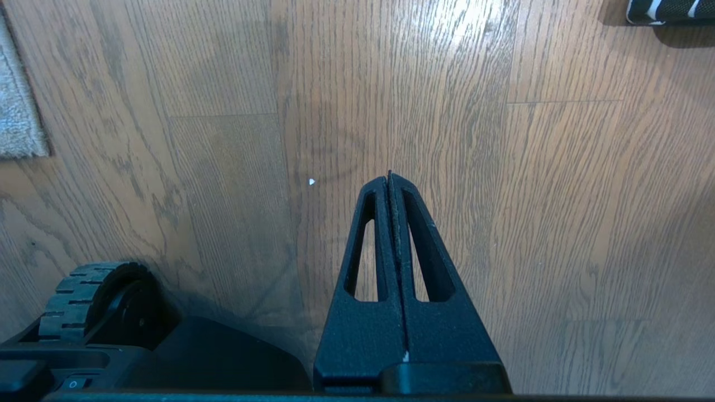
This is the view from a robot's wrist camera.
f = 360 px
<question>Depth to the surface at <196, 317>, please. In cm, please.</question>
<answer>Around 47.5 cm.</answer>
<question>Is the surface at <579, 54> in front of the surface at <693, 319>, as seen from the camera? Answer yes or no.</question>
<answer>Yes.</answer>
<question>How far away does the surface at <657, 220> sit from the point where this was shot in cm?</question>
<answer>About 44.8 cm from the camera.</answer>
